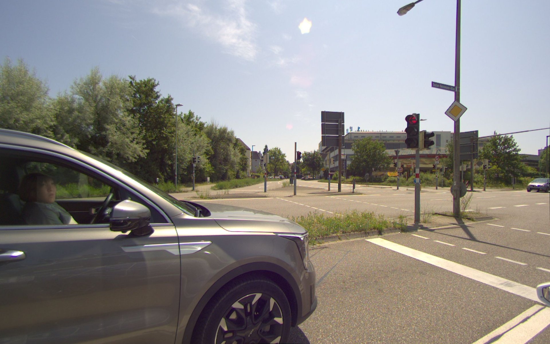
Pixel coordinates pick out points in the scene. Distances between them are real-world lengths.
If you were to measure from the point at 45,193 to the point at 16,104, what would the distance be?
23.3 metres

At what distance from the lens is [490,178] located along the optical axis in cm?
4852

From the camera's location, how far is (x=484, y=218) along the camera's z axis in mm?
9769

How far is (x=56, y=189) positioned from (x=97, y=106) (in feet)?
76.1

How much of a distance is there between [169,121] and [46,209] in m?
26.7

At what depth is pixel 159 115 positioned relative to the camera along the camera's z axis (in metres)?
26.2

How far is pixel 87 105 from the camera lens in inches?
875

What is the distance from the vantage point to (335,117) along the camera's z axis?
24.7m

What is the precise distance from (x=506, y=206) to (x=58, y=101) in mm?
27906

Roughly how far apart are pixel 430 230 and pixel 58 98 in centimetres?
2400

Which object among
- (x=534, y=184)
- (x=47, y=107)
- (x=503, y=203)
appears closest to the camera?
(x=503, y=203)

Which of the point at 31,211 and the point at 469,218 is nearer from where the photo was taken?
the point at 31,211

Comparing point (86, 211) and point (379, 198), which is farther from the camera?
point (379, 198)

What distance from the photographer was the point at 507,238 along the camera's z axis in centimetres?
692

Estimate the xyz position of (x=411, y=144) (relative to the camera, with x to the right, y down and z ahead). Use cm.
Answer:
(453, -97, 949)

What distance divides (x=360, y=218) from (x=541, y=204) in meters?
14.1

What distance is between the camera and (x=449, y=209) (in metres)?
11.4

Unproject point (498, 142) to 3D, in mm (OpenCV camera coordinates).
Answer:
(41133, -5649, 52396)

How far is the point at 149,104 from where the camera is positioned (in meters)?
26.0

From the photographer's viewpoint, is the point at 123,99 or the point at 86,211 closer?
the point at 86,211

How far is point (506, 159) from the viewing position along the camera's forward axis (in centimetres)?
4955

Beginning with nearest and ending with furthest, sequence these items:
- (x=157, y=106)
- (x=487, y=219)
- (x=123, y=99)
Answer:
(x=487, y=219) < (x=123, y=99) < (x=157, y=106)

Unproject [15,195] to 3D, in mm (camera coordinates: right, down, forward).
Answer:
(-2095, 162, 2257)
